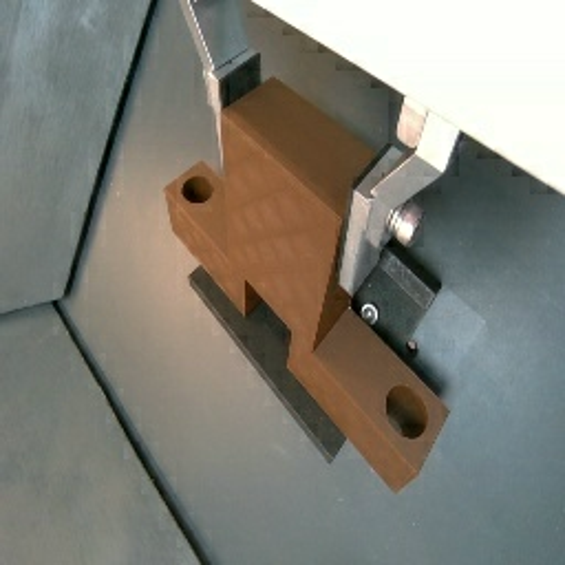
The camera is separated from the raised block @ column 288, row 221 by 13 centimeters.
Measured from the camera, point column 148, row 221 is 29 centimeters away.
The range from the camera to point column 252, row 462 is 25 centimeters.
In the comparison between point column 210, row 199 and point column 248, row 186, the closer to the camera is point column 248, row 186.
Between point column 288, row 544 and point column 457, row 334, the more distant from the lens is point column 288, row 544.
